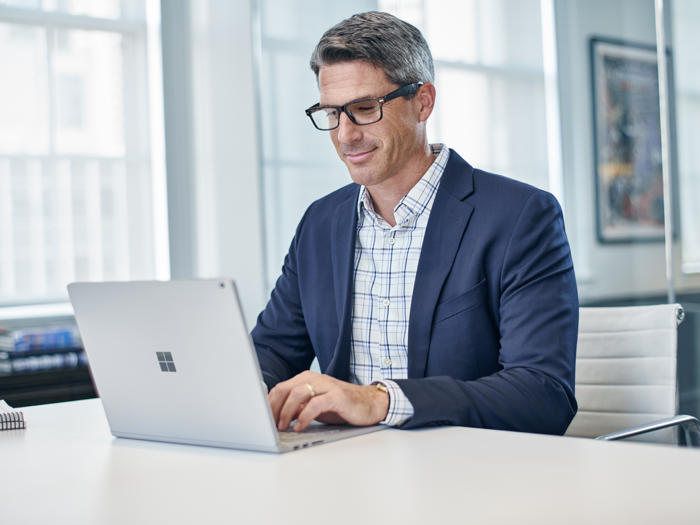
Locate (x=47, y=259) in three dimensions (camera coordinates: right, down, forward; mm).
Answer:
(-1542, -16, 3615)

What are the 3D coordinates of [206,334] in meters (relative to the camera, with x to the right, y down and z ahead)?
(-0.20, 0.10, 0.98)

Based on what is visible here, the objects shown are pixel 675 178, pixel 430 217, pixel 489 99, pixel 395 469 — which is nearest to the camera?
pixel 395 469

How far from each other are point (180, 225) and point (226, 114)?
2.21 ft

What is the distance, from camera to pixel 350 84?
1538 millimetres

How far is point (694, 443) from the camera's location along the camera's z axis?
5.33 ft

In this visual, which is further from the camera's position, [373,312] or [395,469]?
[373,312]

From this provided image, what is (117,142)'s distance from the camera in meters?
3.84

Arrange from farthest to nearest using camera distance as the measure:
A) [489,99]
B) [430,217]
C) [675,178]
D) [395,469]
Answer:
1. [489,99]
2. [675,178]
3. [430,217]
4. [395,469]

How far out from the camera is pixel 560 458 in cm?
92

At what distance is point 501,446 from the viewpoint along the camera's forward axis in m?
1.00

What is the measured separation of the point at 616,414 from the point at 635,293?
1.22 metres

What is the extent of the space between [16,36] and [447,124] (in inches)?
87.8

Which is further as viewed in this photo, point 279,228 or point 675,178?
point 279,228

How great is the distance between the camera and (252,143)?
371 centimetres

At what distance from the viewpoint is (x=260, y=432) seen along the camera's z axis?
1002 mm

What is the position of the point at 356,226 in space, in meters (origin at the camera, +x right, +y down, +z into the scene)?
(0.02, -0.08, 1.67)

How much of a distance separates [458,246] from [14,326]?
2.76 m

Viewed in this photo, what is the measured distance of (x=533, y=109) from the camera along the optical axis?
3274mm

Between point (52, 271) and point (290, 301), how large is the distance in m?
2.32

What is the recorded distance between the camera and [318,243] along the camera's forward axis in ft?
5.66

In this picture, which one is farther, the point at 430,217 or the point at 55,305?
the point at 55,305

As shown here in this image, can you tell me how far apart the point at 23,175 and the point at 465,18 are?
2365mm
